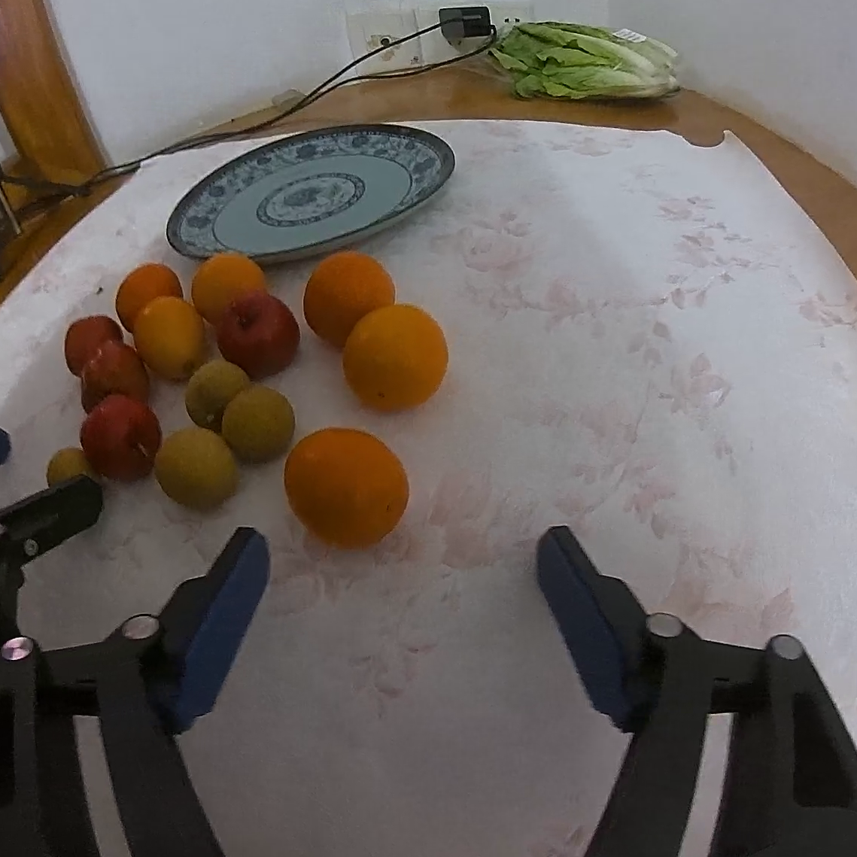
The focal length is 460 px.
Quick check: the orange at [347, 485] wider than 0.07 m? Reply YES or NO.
NO.
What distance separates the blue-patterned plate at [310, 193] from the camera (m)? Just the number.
0.26
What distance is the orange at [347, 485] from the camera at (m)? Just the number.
0.12
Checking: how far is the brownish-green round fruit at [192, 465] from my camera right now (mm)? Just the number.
133
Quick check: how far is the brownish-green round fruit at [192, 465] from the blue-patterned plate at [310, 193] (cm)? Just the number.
20
